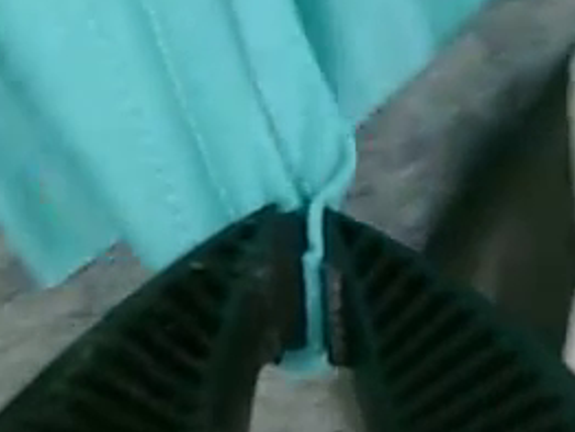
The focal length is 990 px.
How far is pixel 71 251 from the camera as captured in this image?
0.557ft

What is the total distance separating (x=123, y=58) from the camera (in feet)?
0.45

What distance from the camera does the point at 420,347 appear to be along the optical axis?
10.6 cm

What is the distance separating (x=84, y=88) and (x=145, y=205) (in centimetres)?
1.9

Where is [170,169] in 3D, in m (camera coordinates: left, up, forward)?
(0.017, 0.007, 0.145)

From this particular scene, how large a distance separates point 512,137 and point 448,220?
2.1cm

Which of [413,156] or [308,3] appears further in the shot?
[413,156]

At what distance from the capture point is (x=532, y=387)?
98 millimetres

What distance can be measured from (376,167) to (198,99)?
59 mm

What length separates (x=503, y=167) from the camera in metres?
0.19

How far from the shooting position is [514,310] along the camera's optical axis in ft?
0.64

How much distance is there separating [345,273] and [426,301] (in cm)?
1.2

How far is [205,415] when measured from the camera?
9.8cm

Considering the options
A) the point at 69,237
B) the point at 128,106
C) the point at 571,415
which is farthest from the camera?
the point at 69,237

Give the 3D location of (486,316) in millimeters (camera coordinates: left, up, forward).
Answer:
(-22, -11, 108)

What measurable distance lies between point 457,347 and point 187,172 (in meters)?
0.06

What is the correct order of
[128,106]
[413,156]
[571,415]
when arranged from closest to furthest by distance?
[571,415] → [128,106] → [413,156]

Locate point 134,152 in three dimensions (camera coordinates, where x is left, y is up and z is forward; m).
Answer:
(0.022, 0.009, 0.144)

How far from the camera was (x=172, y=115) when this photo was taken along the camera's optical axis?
14.2cm

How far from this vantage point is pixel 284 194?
14.2 centimetres

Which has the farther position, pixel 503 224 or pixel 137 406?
pixel 503 224

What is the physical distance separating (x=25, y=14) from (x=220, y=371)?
0.196ft

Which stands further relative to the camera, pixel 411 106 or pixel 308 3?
pixel 411 106
